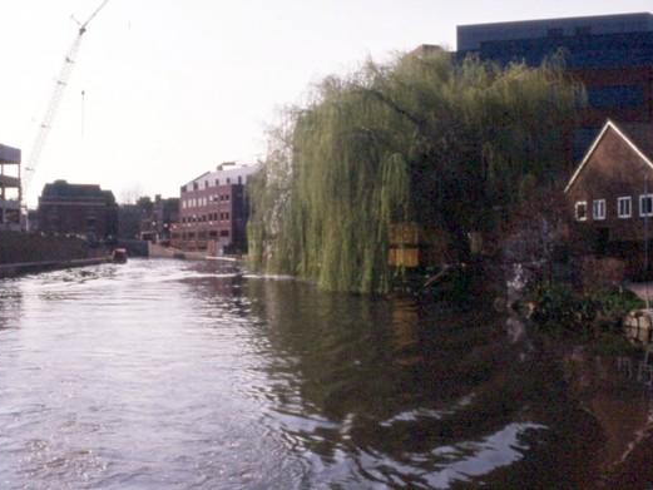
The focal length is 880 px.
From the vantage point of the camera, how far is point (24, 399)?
43.9 ft

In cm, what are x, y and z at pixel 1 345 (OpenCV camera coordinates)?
(-725, 224, 1953)

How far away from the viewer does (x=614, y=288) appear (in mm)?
24290

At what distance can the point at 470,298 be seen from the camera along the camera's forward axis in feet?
103

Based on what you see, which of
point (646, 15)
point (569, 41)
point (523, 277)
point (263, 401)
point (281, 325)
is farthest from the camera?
point (646, 15)

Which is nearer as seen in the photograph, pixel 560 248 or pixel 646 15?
pixel 560 248

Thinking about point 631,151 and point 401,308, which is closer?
point 401,308

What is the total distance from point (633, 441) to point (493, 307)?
17.1 metres

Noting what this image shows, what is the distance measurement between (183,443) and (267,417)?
1693mm

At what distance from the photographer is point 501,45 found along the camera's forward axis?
55872 mm

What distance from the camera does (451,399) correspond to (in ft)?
44.5

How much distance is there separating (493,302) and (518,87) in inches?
332

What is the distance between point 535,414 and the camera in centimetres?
1259

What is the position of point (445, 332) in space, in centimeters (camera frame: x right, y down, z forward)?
(295, 217, 2177)

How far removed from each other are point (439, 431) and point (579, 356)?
757 centimetres

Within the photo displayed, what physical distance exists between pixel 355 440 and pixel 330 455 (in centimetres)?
77

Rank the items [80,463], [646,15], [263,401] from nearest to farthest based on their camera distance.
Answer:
[80,463]
[263,401]
[646,15]

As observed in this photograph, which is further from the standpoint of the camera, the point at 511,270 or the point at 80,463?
the point at 511,270

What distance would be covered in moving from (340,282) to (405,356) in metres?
13.6

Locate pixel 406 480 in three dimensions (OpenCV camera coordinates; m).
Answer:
(0.85, 2.50, 9.31)

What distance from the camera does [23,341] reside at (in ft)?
66.3

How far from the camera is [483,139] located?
31.6 metres

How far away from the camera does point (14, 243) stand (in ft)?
215
